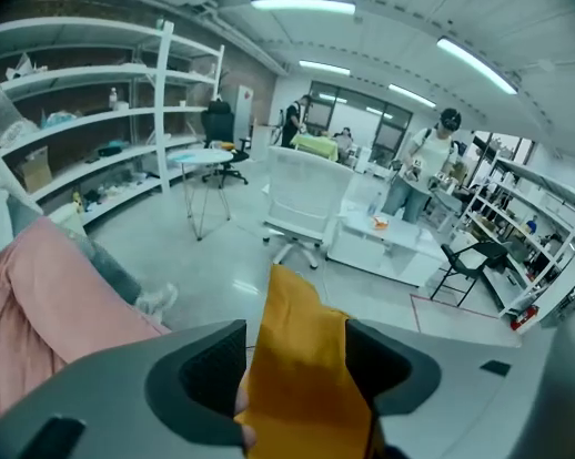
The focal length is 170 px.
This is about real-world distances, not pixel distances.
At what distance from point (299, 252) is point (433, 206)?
11.423 feet

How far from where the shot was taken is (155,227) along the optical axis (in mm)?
1375

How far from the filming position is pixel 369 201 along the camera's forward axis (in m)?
3.154

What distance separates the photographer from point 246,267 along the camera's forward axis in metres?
1.227

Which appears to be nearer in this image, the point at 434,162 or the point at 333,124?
the point at 434,162

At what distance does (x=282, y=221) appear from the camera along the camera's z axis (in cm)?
108.2

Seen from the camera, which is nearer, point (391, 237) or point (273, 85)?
point (391, 237)

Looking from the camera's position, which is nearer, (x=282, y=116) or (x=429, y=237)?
(x=429, y=237)

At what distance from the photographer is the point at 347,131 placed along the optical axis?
4.363 m

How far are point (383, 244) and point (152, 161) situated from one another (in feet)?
10.048

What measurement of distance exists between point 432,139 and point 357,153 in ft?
14.729

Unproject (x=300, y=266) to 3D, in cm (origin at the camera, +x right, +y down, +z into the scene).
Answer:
(10.2, 30.1, 132.9)

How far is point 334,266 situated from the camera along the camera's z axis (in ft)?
4.579

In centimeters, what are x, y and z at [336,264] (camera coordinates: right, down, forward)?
(43.6, 30.9, 142.1)

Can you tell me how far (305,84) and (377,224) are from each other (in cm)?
553.9

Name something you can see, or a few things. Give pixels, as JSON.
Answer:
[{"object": "mustard-orange cushion", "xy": [306, 401]}]

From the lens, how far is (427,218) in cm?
297.8

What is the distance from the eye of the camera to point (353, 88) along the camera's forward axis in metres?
4.048
